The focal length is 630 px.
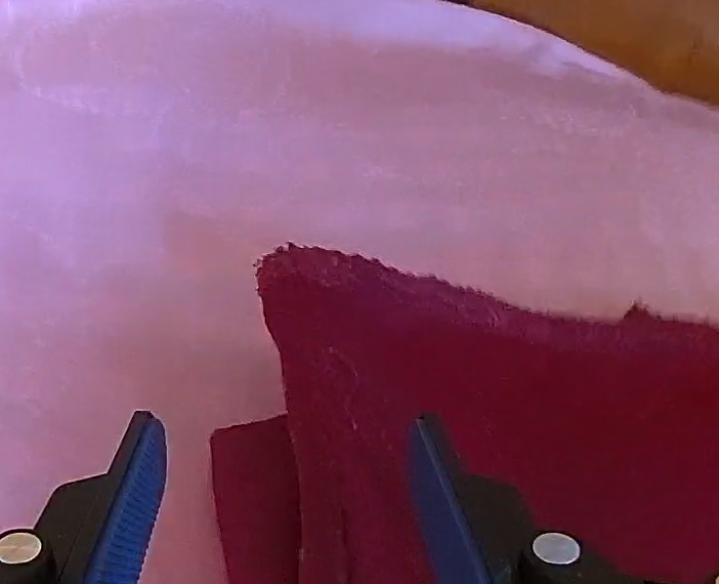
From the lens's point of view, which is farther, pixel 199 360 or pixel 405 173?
pixel 405 173

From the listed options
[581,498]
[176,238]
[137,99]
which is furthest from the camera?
[137,99]

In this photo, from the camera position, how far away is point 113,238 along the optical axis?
22.9 centimetres

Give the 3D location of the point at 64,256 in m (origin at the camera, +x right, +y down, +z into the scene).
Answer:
(-0.110, -0.013, 0.217)

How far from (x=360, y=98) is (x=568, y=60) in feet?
0.716

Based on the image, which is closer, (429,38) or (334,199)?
(334,199)

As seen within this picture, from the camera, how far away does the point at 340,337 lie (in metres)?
0.204

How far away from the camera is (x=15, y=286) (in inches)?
8.00

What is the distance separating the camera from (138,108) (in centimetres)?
28.2

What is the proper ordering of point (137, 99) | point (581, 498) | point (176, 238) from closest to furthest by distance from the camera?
point (581, 498), point (176, 238), point (137, 99)

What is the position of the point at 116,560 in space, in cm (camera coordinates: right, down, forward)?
(-3.4, 4.0, 8.2)

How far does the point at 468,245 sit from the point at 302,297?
3.74 inches

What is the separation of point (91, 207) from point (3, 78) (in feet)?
0.379

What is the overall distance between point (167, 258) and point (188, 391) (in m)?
0.058

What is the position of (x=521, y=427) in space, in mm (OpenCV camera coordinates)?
(55, 46, 205)

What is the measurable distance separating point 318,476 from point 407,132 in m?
0.202

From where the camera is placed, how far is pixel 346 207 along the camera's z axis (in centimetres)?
27.1

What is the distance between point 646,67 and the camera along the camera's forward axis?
507 mm

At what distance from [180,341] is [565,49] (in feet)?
1.309

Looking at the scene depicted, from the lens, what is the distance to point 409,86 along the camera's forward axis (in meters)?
0.353

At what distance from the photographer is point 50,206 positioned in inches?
9.10

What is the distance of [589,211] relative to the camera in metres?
0.314
